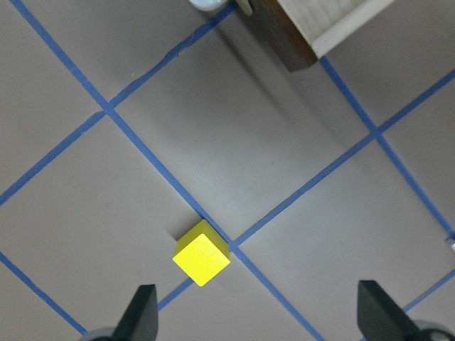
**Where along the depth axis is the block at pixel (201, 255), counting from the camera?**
390 mm

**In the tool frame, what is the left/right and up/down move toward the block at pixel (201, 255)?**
left by 47 mm; down by 67 mm

